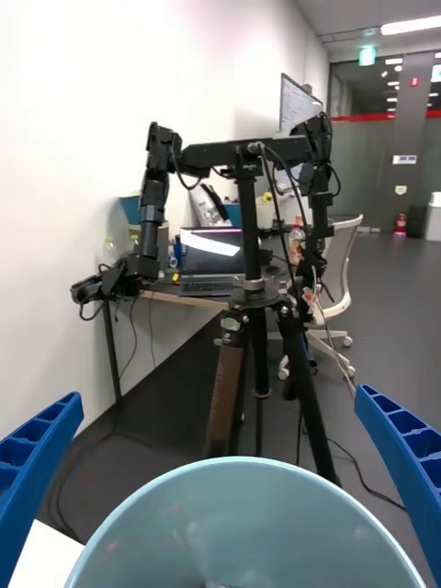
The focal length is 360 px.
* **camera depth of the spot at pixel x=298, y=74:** 414 centimetres
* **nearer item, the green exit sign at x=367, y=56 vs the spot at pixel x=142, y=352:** the spot at pixel x=142, y=352
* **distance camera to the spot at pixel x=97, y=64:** 150 centimetres
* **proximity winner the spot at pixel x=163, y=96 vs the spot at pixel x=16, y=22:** the spot at pixel x=16, y=22
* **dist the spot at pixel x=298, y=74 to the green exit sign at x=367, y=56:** 198 centimetres
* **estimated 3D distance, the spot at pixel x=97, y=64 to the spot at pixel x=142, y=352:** 143 centimetres
